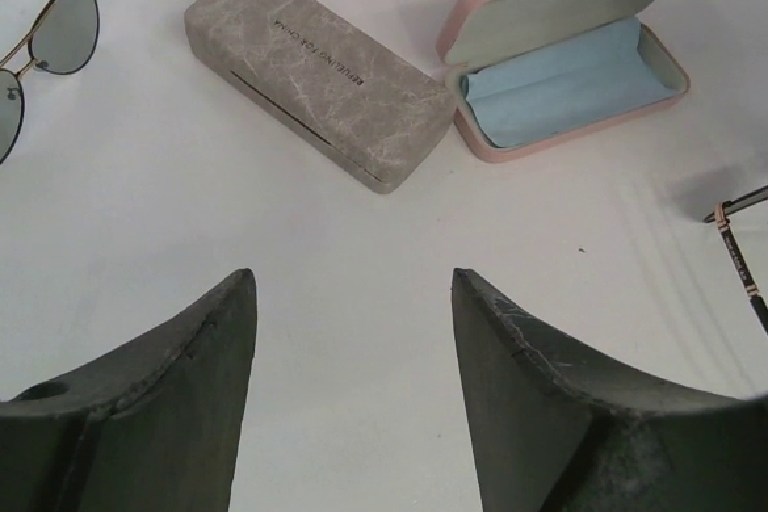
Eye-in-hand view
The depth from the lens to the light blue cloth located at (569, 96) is 36.7 cm.
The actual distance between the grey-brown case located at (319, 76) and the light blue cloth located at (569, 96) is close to 16.6 cm.
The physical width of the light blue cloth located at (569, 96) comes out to 5.7 cm.
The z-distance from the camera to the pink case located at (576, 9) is 34.1 cm.
